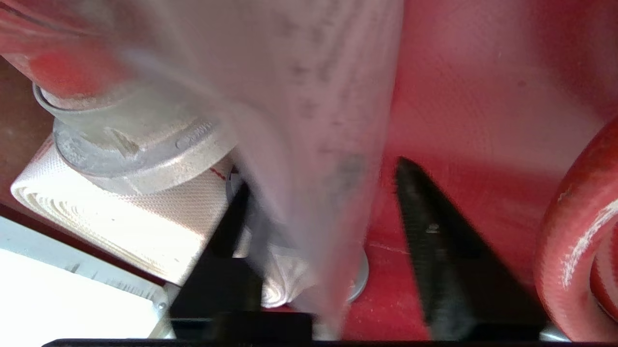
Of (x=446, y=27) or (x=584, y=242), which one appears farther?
(x=446, y=27)

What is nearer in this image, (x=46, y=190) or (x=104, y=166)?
(x=104, y=166)

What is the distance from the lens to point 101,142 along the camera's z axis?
0.135 meters

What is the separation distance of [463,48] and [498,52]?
0.017 meters

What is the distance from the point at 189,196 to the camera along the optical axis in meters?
0.223

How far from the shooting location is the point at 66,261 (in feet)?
0.977

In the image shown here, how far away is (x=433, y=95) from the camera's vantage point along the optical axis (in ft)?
0.644

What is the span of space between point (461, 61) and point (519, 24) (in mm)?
30

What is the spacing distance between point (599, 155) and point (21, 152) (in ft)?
1.147

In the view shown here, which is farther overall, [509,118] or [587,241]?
[509,118]

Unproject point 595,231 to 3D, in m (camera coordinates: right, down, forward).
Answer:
(0.092, 0.018, 0.103)

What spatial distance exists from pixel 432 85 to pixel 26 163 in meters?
0.310

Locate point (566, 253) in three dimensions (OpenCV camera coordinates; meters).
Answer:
(0.091, 0.028, 0.112)

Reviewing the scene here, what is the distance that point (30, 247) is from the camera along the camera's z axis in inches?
10.51

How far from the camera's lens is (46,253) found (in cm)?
27.9

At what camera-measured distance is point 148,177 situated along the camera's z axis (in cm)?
13.7

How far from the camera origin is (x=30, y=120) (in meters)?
0.249
